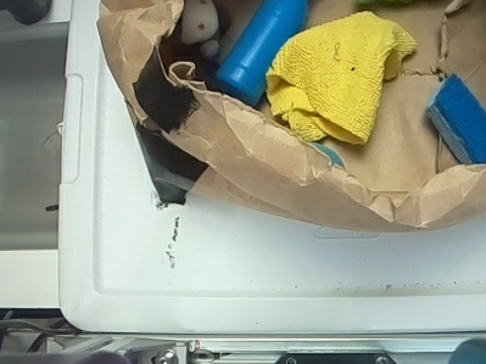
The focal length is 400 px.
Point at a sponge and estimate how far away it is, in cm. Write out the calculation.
Pixel: (471, 136)
Edge pixels: (444, 141), (485, 113)
Span in the image = sqrt((485 - 444)**2 + (141 - 113)**2) = 50 px
True span ~ 3.0 cm
Depth = focal length * true span / span in the image = 400 * 3.0 / 50 = 24.0 cm
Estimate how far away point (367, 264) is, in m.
0.276
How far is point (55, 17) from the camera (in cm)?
31.6
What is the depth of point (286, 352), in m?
0.268
